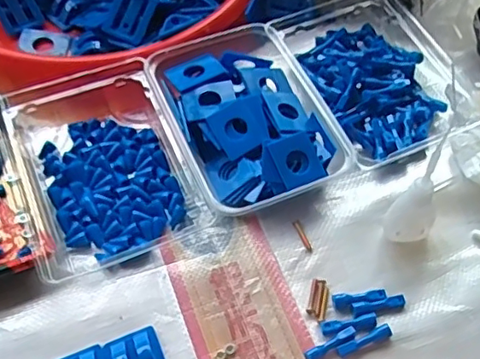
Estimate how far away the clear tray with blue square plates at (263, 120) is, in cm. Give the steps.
Endpoints: (202, 39), (291, 197)
Real size ≈ 14.1 cm
Size in pixels = √((291 − 202)² + (197 − 39)²) = 181 px
Focal length ≈ 580 px
Distance from the camera = focal length × real size / size in pixels = 580 × 14.1 / 181 = 45.2 cm
